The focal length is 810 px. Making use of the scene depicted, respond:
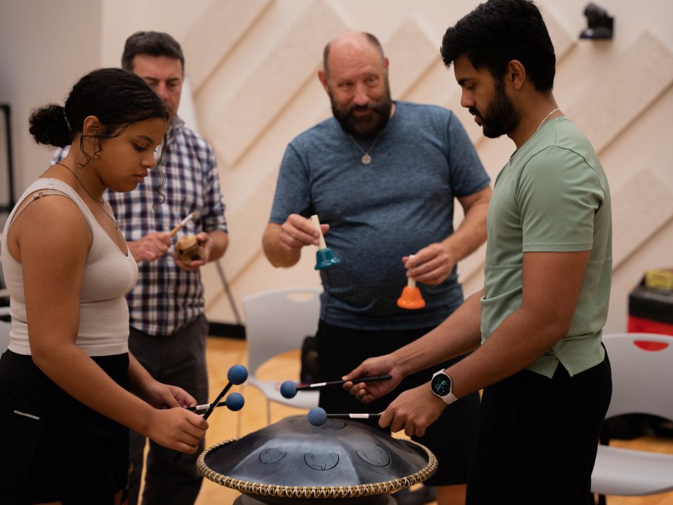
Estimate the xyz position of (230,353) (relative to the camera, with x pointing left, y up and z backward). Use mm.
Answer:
(703, -666, -5381)

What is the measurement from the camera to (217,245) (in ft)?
8.58

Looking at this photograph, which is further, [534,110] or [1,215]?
[1,215]

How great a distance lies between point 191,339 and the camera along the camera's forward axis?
8.42 feet

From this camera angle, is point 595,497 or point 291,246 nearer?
point 291,246

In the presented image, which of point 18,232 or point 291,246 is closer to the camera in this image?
point 18,232

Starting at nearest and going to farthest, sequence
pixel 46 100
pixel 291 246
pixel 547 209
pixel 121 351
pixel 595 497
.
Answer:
pixel 547 209 < pixel 121 351 < pixel 291 246 < pixel 595 497 < pixel 46 100

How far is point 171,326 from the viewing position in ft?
8.13

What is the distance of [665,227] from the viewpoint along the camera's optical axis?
432 cm

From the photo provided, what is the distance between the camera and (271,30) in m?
5.40

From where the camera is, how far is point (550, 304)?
144cm

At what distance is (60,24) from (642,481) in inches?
186

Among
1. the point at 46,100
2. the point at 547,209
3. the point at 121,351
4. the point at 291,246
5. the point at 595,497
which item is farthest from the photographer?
the point at 46,100

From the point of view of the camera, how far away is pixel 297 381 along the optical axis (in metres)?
4.50

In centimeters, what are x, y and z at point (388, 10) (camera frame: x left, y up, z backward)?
(-32, 147, -494)

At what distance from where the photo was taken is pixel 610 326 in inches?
172

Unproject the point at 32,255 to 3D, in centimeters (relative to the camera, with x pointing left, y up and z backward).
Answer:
(55, 0, -147)

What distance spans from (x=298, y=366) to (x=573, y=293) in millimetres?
3630

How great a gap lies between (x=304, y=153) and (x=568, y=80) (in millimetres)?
2520

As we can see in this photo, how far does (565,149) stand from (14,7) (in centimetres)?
538

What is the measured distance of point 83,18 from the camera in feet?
17.3

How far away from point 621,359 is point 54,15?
454cm

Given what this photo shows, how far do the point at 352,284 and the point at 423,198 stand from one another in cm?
32
